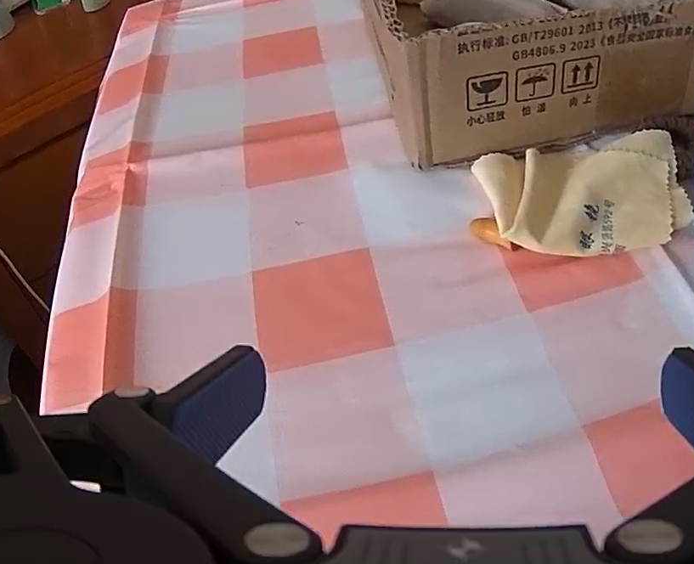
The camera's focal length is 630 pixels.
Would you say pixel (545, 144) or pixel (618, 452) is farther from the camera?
The farther one is pixel (545, 144).
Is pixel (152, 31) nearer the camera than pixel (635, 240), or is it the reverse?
Pretty sure it's pixel (635, 240).
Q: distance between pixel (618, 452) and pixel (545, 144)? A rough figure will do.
Around 17 centimeters.
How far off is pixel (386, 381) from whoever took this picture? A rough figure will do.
The camera is 25 centimeters from pixel (386, 381).
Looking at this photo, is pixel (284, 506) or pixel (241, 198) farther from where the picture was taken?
It's pixel (241, 198).
